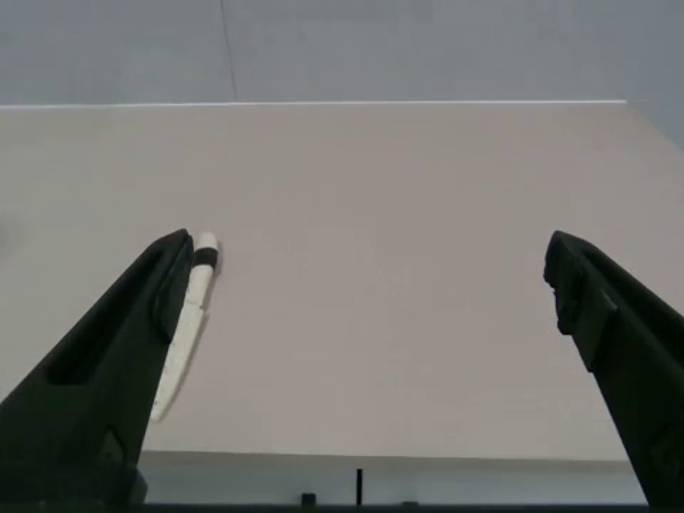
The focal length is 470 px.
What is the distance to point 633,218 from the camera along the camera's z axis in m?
0.496

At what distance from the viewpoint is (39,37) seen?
0.704m

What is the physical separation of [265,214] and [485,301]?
0.243m

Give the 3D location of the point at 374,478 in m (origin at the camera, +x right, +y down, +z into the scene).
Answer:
(0.023, 0.160, 0.333)

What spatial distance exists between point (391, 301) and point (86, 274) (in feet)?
0.946

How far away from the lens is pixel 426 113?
2.255 ft

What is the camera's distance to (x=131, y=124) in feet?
2.189

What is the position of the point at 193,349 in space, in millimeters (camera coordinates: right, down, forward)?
(-120, 75, 370)

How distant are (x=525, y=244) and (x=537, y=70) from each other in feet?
1.341

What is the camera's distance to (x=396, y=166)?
0.574 metres

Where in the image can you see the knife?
(183, 332)

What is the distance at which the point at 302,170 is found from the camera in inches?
22.27

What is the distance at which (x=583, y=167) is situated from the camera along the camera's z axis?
0.576 meters

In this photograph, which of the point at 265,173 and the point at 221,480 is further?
the point at 265,173

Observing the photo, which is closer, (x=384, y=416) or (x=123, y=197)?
(x=384, y=416)

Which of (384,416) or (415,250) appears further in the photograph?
(415,250)

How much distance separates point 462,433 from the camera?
31.8cm

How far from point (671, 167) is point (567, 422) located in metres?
0.426
